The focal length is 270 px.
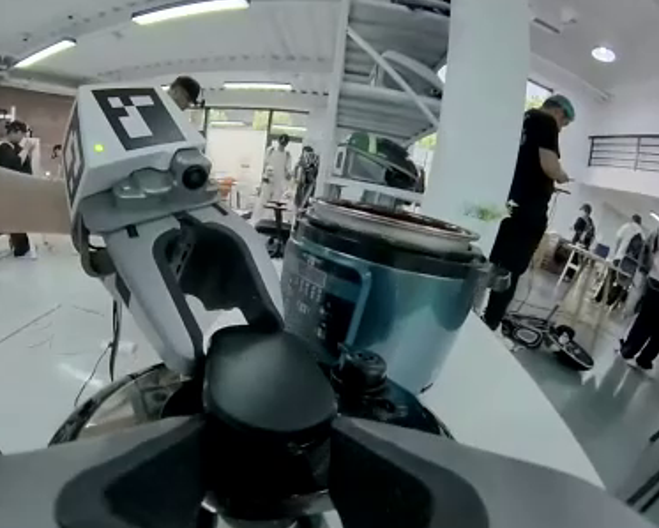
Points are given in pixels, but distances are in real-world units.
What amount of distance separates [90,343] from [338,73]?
1899 mm

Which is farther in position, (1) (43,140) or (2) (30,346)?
(1) (43,140)

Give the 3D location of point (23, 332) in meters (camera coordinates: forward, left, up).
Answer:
(0.969, 1.903, -0.400)

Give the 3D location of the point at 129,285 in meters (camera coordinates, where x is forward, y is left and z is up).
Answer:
(0.114, 0.103, -0.009)

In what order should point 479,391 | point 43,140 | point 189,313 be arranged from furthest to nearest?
point 43,140
point 479,391
point 189,313

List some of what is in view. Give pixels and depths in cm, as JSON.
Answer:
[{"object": "knob", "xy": [267, 385], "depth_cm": 9.6}, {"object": "pot", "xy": [391, 288], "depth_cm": 24.5}]

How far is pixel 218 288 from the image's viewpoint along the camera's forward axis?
0.635 feet

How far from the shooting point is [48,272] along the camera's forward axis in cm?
168.6

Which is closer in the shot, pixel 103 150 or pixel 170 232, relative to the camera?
pixel 103 150

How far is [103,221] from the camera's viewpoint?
0.378 feet

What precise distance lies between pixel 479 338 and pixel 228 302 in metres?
0.57

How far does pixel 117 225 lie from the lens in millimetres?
120

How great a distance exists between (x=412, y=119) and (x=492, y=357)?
1.37 m

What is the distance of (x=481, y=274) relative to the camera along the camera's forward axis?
0.25 meters

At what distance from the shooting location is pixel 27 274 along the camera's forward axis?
1551 mm

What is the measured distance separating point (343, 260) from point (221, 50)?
4.86 meters

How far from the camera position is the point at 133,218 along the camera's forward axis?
0.13m

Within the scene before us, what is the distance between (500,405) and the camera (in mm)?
368
